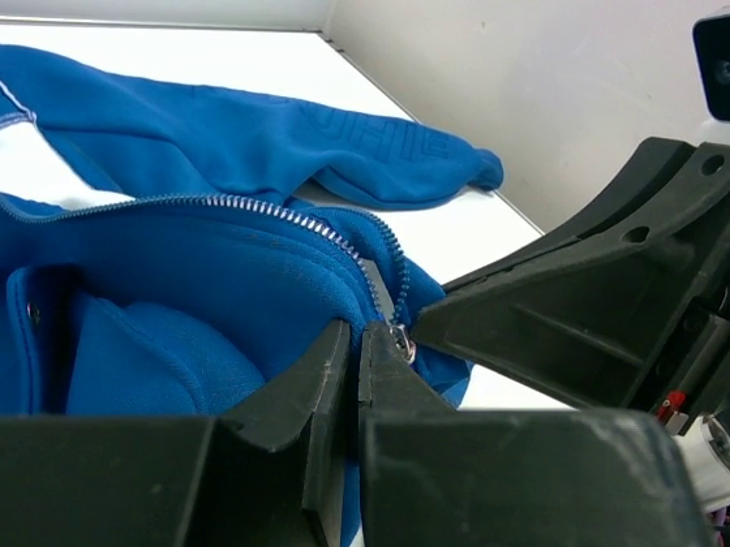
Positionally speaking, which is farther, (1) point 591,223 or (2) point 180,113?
(2) point 180,113

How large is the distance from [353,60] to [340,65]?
73 millimetres

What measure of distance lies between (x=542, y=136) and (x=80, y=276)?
0.615 m

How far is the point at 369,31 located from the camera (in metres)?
0.782

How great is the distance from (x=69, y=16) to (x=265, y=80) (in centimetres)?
22.0

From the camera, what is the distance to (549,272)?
16.4 cm

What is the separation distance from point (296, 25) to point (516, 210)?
1.465ft

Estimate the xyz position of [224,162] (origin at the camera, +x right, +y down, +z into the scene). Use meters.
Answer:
(-0.121, -0.096, 0.443)

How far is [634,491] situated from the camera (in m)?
0.030

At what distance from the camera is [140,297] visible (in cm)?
17.8

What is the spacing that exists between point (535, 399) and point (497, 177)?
1.045ft

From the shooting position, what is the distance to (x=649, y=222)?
6.41 inches

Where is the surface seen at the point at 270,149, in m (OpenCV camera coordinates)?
(-0.084, -0.111, 0.455)

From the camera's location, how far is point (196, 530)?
0.107ft

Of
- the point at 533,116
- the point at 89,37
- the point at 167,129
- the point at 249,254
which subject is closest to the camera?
the point at 249,254

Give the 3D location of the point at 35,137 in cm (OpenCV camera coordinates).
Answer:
(-23.2, -9.6, 36.0)

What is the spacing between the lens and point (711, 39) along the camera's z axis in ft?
0.606

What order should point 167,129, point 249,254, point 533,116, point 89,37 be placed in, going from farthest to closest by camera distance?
1. point 533,116
2. point 89,37
3. point 167,129
4. point 249,254

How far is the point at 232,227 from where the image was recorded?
160mm

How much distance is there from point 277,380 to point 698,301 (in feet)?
0.465

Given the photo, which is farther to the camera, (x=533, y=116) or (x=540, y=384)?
(x=533, y=116)

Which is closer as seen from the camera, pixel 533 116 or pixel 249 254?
pixel 249 254

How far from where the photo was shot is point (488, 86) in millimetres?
692
